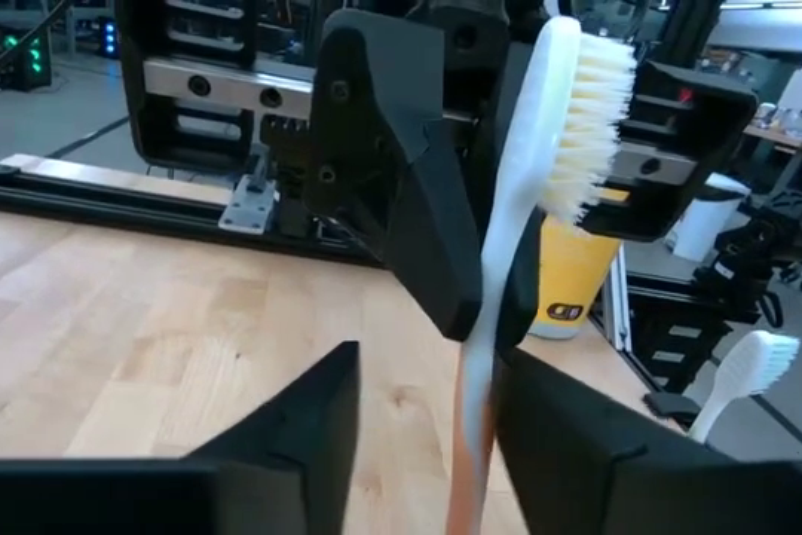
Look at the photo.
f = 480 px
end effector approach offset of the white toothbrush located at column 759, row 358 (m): 0.056
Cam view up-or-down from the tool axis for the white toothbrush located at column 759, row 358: down
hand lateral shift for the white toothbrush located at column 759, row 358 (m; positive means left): -0.130
